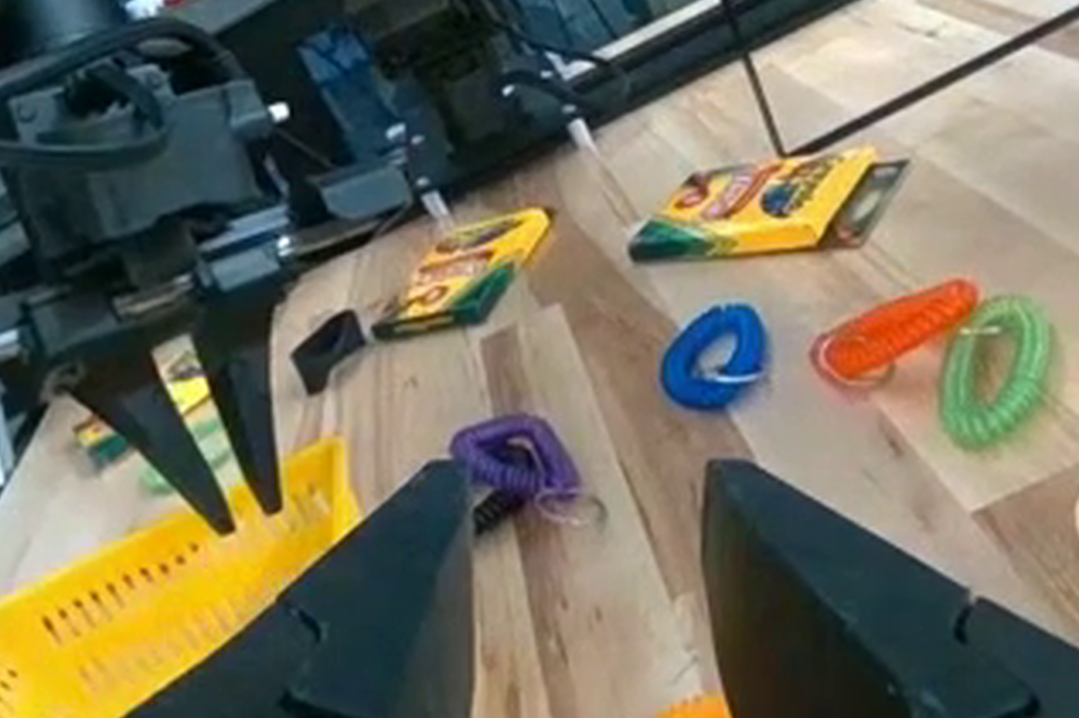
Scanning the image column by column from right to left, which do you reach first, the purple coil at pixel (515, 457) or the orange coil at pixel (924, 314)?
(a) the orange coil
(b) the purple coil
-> (a) the orange coil
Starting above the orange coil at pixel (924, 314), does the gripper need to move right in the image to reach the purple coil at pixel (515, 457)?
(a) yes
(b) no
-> (b) no
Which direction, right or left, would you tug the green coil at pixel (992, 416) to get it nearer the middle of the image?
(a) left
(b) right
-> (a) left
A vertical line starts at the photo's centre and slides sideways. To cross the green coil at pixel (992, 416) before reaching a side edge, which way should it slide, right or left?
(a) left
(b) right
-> (b) right
